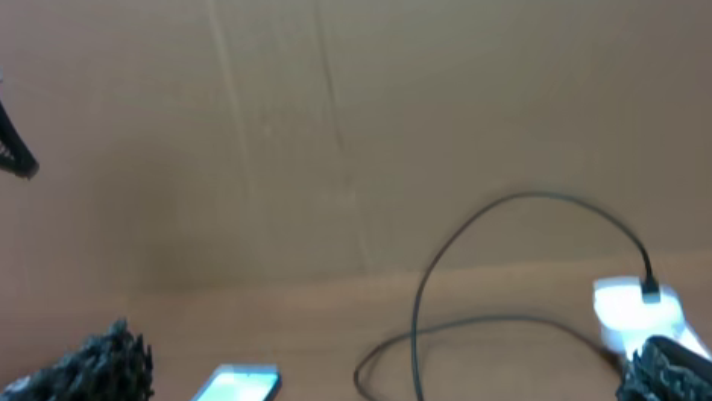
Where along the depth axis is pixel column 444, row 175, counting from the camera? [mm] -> That's 632 millimeters.
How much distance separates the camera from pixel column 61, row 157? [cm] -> About 75.6 centimeters.
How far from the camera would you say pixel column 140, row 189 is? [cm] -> It's roughly 74.2 centimeters from the lens.
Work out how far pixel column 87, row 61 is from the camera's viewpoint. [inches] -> Maybe 27.4 inches.
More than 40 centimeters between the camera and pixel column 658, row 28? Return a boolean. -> true
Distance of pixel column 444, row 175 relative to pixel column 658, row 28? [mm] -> It comes to 301 millimeters.
